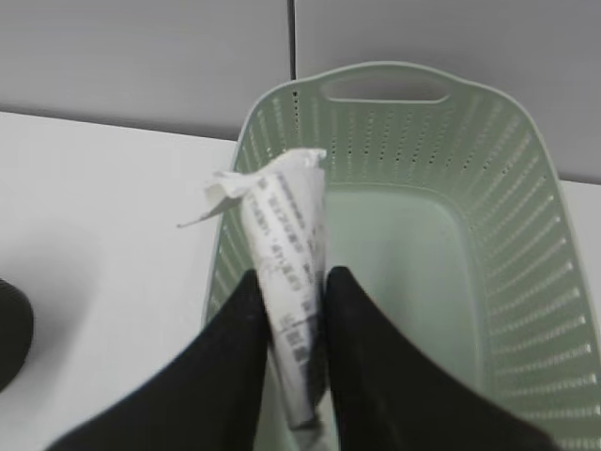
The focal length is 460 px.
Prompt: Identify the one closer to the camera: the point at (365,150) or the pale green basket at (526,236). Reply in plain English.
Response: the pale green basket at (526,236)

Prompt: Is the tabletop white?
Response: Yes, it's white.

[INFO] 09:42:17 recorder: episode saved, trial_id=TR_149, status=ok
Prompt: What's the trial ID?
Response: TR_149

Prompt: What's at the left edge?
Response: A rounded black object, partly visible

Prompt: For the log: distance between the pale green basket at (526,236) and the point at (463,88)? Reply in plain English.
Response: Looks like 8.3 cm.

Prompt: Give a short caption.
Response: A dark gripper holds a crumpled white item over a pale green basket on a white surface.

